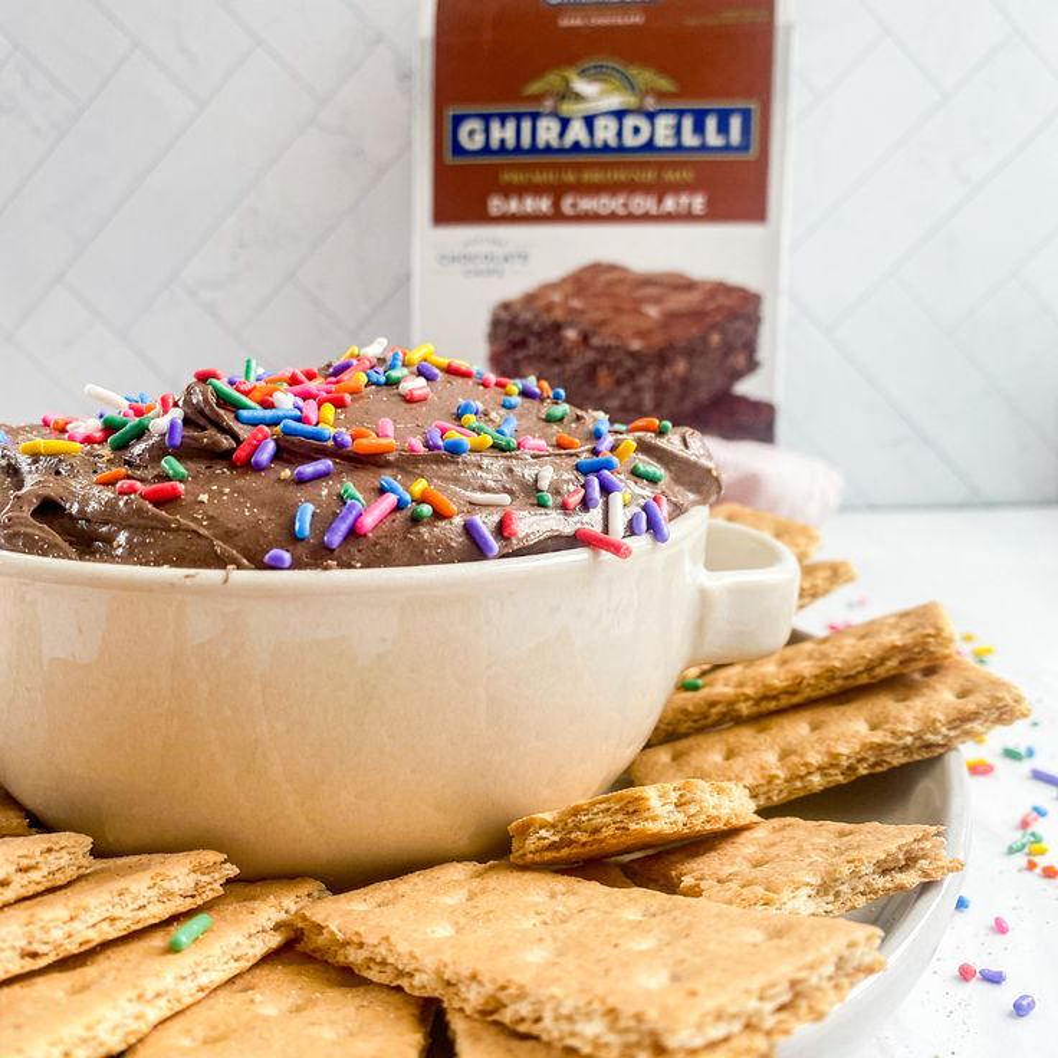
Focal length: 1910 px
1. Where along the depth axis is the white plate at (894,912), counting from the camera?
30.7 cm
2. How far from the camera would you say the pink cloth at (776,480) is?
54.0 cm
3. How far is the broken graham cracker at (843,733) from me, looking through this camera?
34.5 cm
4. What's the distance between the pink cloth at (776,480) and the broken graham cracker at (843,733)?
20.2 cm
